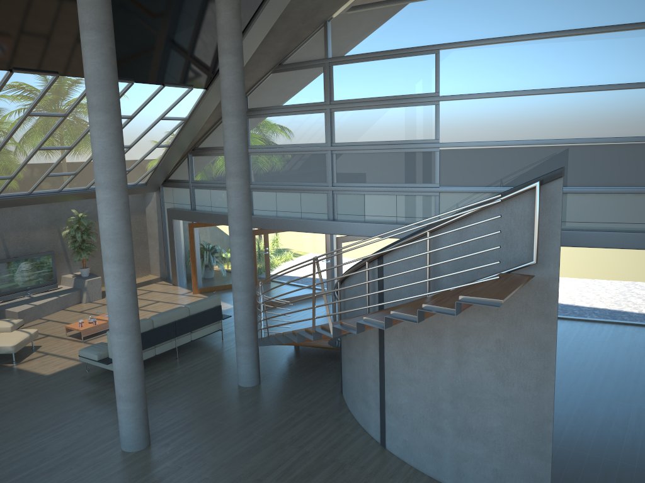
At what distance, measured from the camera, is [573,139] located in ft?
32.6

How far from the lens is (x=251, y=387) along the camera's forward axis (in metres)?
9.23

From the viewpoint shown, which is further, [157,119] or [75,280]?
[75,280]

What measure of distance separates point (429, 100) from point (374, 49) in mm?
1623

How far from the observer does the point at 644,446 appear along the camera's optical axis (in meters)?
7.12

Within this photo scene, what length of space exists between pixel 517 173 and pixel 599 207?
1.55 m

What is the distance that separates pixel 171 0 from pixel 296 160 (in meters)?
4.82

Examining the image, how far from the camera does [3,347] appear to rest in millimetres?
10522

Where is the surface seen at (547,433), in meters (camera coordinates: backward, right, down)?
(-5.58, 2.25, 1.92)

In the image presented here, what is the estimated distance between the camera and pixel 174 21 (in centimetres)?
942

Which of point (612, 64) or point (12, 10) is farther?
point (612, 64)

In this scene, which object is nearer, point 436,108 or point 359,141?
point 436,108

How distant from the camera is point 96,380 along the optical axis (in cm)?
974

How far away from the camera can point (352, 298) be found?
529cm

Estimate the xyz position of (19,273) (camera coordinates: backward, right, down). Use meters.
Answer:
(-14.04, -7.61, 0.80)

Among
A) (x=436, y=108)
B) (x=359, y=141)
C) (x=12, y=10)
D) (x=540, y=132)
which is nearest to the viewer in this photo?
(x=12, y=10)

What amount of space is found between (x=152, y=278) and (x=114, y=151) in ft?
36.8

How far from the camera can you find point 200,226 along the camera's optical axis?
1519 cm

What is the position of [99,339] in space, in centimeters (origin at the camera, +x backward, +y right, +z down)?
(-1185, -474, 209)

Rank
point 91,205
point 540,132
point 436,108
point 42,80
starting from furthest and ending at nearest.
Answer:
point 91,205, point 436,108, point 540,132, point 42,80

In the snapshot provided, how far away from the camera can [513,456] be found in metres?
5.83

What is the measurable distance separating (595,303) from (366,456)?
857cm

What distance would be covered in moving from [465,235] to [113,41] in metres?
4.69
